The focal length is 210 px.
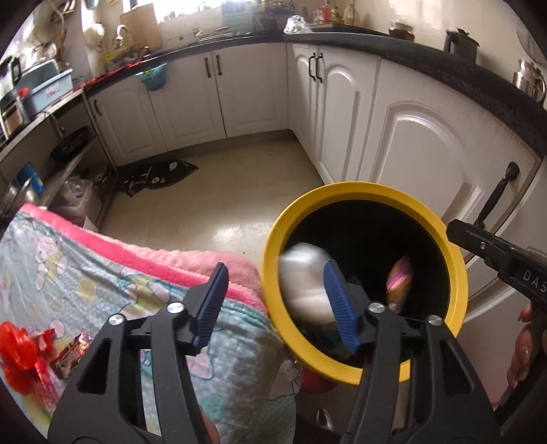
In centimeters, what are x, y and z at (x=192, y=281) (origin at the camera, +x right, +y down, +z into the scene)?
(-6.7, 5.3, 16.0)

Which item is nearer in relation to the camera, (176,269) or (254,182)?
(176,269)

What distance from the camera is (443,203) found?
0.926 feet

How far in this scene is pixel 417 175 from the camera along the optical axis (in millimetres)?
342

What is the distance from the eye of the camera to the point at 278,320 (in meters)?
0.178

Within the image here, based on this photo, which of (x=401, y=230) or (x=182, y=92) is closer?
(x=401, y=230)

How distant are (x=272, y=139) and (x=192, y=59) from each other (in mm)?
746

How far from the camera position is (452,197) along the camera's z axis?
258 mm

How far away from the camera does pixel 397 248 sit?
307 millimetres

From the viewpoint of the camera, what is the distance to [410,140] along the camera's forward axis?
1.104 ft

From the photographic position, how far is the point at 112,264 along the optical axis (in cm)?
16.5

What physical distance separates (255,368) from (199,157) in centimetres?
139.5

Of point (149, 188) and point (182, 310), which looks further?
point (149, 188)

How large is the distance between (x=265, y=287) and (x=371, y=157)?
46.5 centimetres

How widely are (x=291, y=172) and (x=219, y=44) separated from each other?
852 millimetres

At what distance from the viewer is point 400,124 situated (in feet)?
1.154

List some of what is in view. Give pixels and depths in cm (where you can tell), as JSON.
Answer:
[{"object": "red crumpled wrapper", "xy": [18, 348]}, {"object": "pink snack wrapper", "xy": [398, 279], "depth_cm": 28.2}, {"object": "small brown packet", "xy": [73, 351]}, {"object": "white printed plastic bag", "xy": [303, 279]}, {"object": "white cabinet door", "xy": [427, 150], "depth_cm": 29.7}, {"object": "dark mat", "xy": [160, 174], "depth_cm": 121.4}]

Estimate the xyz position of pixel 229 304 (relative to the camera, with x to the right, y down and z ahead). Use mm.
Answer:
(-33, 65, 146)
